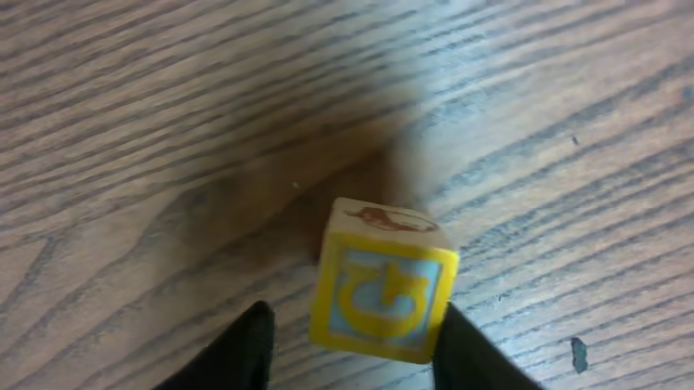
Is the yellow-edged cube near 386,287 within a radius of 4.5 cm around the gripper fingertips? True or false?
True
